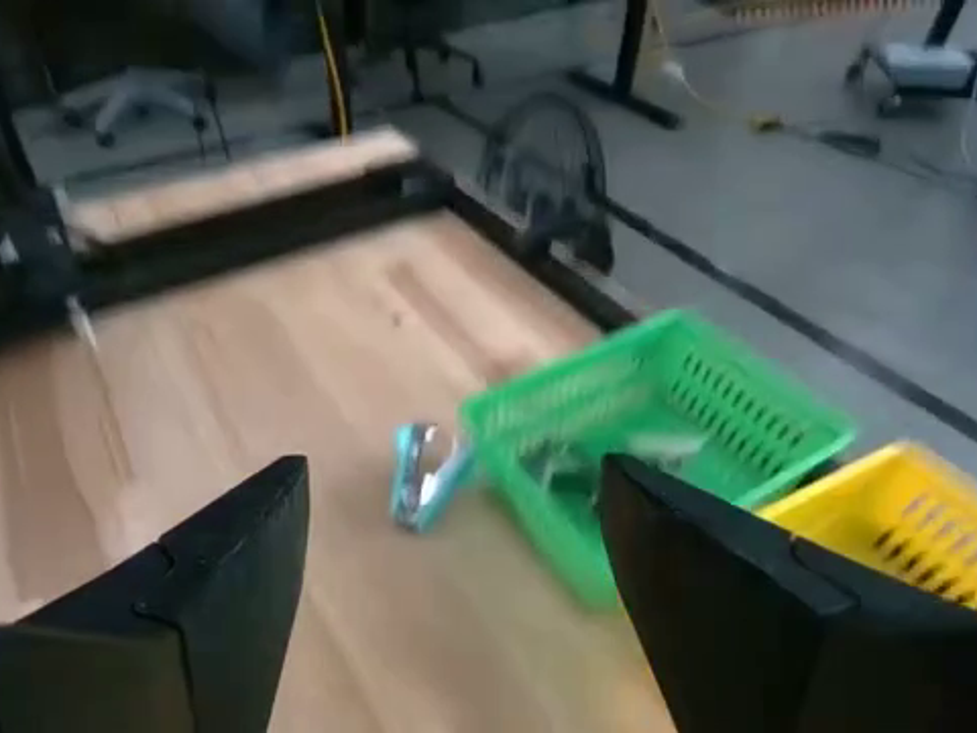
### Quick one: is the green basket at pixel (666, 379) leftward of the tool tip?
no

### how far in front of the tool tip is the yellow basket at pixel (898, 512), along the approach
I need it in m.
0.163 metres

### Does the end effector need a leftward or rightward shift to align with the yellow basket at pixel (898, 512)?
right

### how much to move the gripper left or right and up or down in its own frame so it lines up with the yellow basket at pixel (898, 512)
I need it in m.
0.218 metres to the right; 0.112 metres down

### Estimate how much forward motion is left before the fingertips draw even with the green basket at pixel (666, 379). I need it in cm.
27.1 centimetres

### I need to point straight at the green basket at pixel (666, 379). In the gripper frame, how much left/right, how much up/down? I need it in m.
0.147 metres to the right; 0.090 metres down

